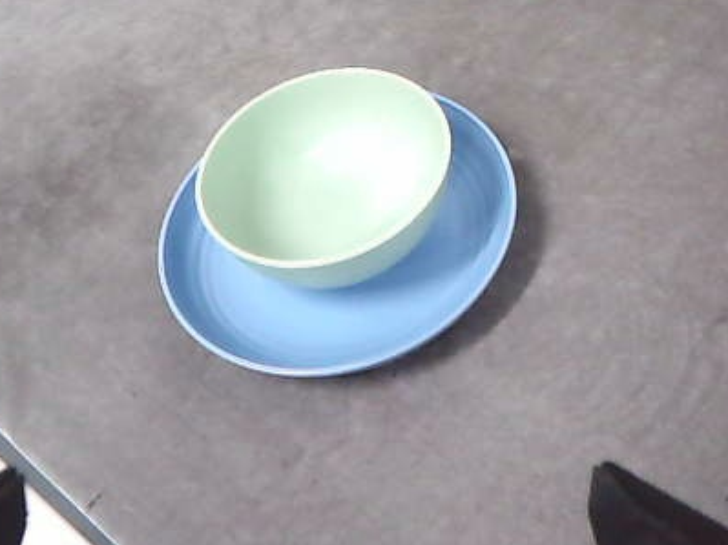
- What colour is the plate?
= The plate is blue.
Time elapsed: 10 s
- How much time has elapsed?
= The time elapsed is 10 s.
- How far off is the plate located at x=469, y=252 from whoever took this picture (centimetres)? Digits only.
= 43.4
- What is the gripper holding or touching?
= The gripper isn't holding or touching anything.
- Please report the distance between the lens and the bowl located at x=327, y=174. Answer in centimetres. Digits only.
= 47.7
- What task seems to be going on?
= Handling or stacking dishes
